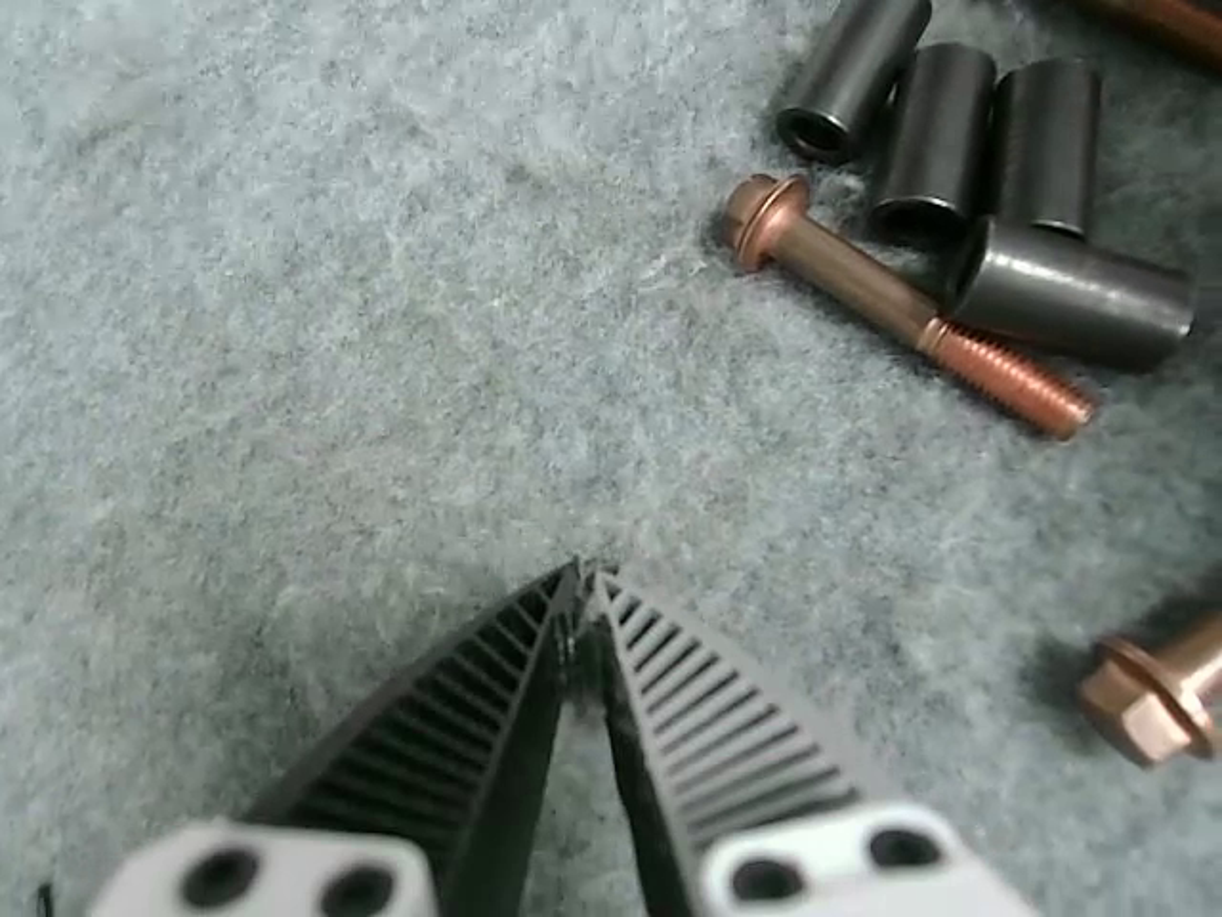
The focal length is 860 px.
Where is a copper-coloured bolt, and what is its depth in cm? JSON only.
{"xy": [770, 224], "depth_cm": 16.2}
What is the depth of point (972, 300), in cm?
13.9
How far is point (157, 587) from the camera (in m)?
0.195
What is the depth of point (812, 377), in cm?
16.2
